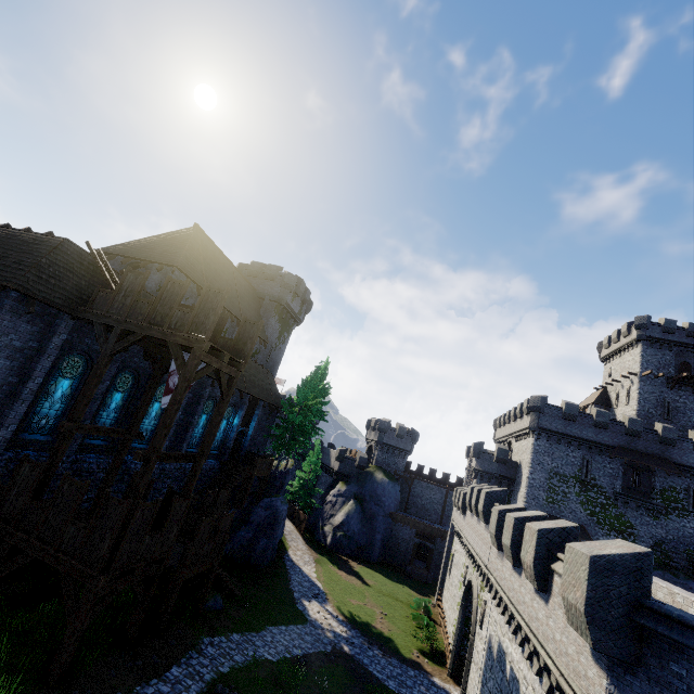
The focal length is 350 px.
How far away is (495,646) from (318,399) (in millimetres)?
24679

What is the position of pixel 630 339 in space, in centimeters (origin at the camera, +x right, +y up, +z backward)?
(3792, 94, -4641)

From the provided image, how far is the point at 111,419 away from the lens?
18.2 metres

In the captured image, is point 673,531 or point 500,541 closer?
point 500,541

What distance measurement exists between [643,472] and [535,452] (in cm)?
1035

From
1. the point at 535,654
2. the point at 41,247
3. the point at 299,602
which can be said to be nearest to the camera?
the point at 535,654

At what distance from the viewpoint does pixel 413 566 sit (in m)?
42.6

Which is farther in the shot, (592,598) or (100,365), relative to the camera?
(100,365)

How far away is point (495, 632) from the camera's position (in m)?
16.6

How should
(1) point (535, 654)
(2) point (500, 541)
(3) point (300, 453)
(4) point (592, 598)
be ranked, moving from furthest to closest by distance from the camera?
(3) point (300, 453), (2) point (500, 541), (1) point (535, 654), (4) point (592, 598)

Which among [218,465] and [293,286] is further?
[293,286]

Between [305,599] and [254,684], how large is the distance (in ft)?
46.3

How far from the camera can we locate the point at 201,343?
12922mm

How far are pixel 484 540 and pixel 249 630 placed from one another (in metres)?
14.4

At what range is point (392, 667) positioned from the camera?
22250mm

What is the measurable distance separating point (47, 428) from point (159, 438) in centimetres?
752

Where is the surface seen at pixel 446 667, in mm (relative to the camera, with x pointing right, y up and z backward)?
(6938, -22408, -24266)

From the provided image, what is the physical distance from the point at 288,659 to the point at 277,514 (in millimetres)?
12879

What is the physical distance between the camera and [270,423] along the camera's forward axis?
120 ft

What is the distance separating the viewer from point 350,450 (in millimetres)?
61781

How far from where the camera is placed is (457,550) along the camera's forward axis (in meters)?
32.7

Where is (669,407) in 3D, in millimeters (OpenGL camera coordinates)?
(38553, -7192, -41469)

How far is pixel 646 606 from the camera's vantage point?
24.1ft
